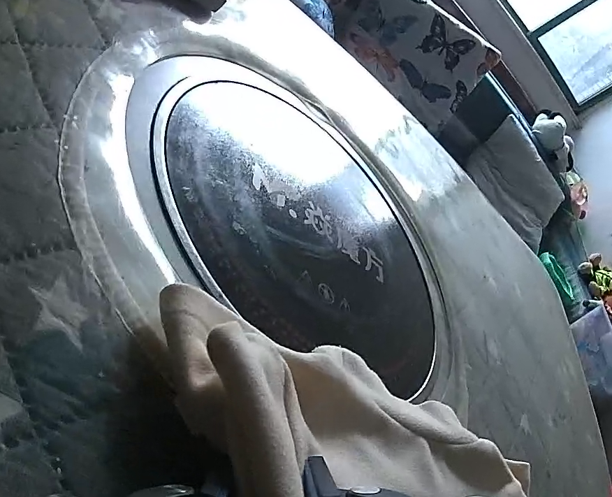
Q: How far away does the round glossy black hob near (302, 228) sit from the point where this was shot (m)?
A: 0.295 m.
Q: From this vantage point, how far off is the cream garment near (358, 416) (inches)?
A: 7.6 in.
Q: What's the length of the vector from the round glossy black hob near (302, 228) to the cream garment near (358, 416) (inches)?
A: 5.1 in.
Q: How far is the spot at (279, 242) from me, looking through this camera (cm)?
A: 27.0 cm.
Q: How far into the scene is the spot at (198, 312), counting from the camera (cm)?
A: 17.5 cm.
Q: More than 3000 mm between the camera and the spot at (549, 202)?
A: Nope.
